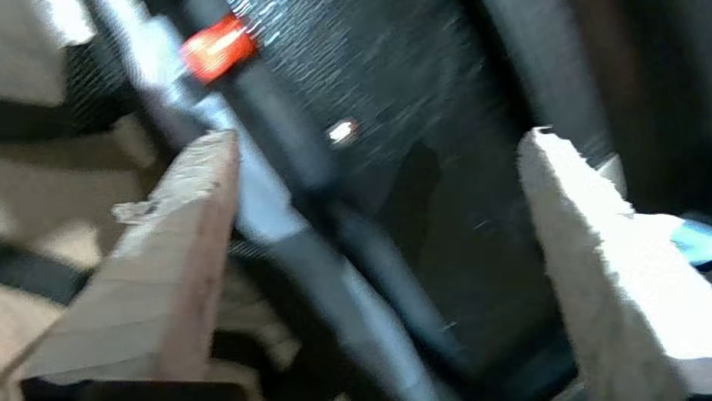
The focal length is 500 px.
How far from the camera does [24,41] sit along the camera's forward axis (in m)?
0.235

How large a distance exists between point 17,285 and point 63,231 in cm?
3.6

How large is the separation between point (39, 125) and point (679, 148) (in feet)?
1.033

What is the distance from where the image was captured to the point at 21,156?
24.2cm

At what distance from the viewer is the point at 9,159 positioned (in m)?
0.241

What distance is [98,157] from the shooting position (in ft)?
0.836

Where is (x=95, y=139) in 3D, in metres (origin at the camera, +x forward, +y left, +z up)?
(0.251, 0.136, 0.032)

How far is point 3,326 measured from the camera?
25.8 centimetres

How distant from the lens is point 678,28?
218 mm

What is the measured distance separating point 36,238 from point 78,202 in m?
0.028

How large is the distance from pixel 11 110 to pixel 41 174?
0.114 feet

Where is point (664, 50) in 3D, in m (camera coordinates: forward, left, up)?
(0.221, -0.139, 0.067)

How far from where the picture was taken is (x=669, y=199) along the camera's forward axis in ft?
0.800

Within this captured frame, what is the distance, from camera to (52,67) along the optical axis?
24.1cm
